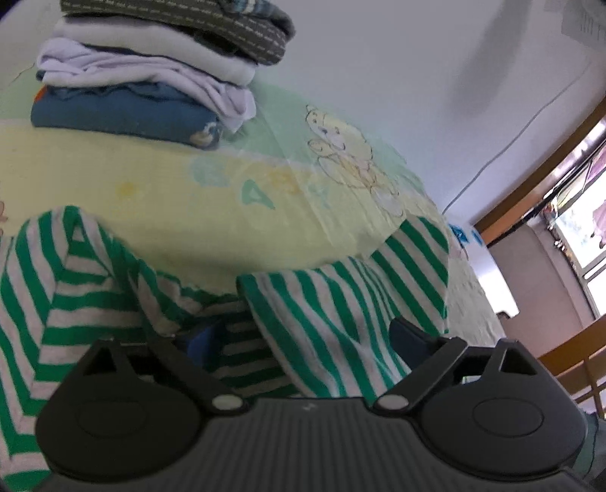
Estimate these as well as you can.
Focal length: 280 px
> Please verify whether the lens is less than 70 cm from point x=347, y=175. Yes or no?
yes
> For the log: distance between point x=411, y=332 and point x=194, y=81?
about 263 mm
